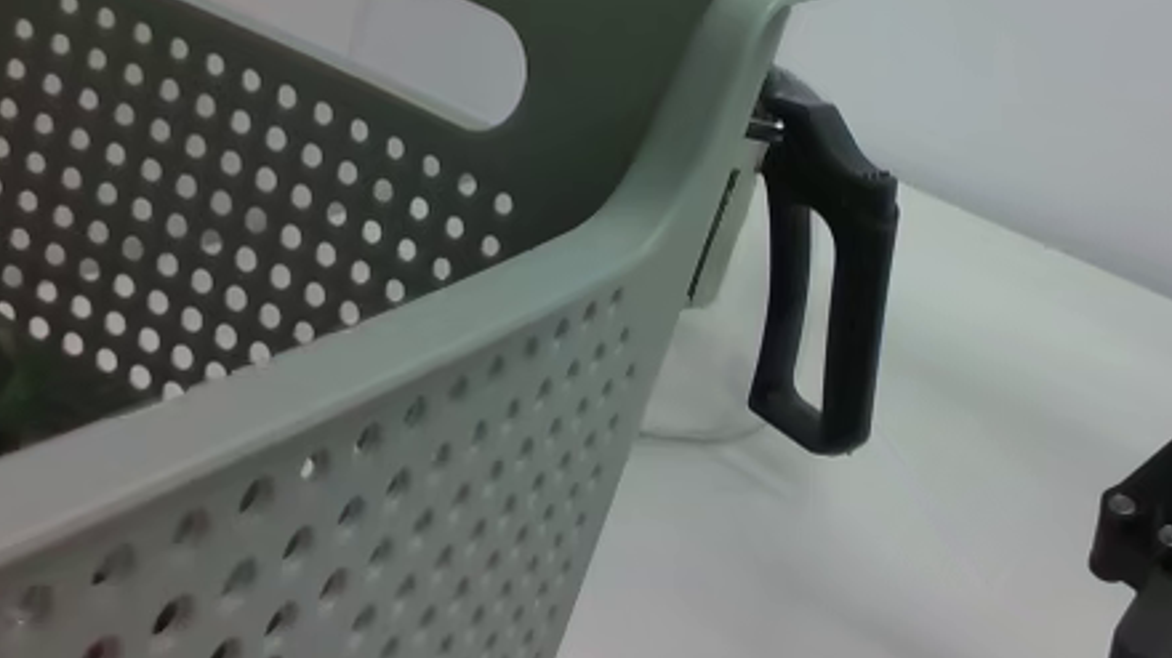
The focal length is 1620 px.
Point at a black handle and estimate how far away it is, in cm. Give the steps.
Pixel: (816, 171)
Edge pixels: (818, 451), (830, 105)
Size in pixels = sqrt((830 - 818)**2 + (451 - 105)**2) = 346 px
Actual size ~ 10.9 cm
Distance = focal length * actual size / size in pixels = 1620 * 10.9 / 346 = 51.0 cm
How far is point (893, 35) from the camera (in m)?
0.896
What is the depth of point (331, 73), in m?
0.355
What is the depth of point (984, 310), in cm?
74.5
